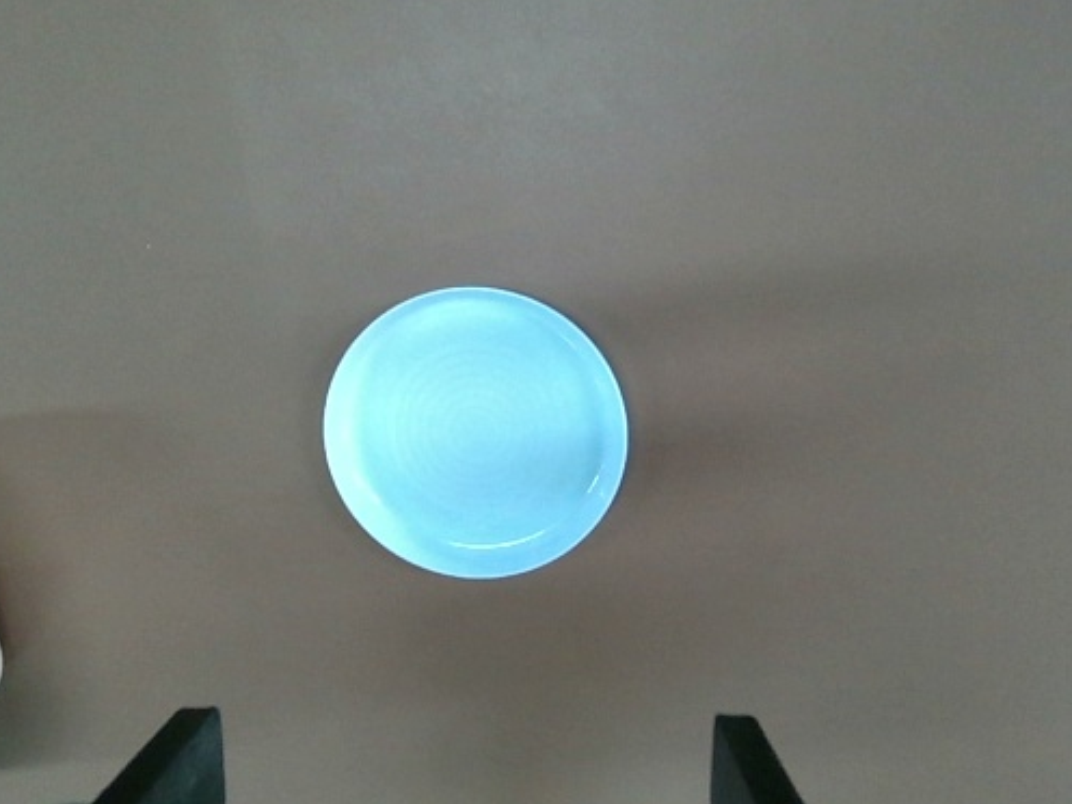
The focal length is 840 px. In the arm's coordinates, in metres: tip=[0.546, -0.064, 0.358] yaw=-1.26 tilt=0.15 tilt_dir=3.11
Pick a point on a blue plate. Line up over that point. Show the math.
Blue plate: pixel (474, 413)
Spot straight below the gripper: (536, 376)
Error right in the image ≈ -0.038 m
Error up in the image ≈ -0.024 m
Image right, in the arm's axes = (cos(yaw), sin(yaw)) = (cos(-1.26), sin(-1.26)) = (0.306, -0.952)
Image up, in the arm's axes = (-sin(yaw), cos(yaw)) = (0.952, 0.306)
Move = error right × image right + error up × image up = -0.038 × (0.306, -0.952) + (-0.024) × (0.952, 0.306) = (-0.034, 0.029) m
Goal = tip + move = (0.546, -0.064) + (-0.034, 0.029) = (0.512, -0.035) m
Distance to move = √((-0.034)² + 0.029²) = 0.045 m
Lined up to begin with (within 0.02 m)? 0.045 ≥ 0.02, so no
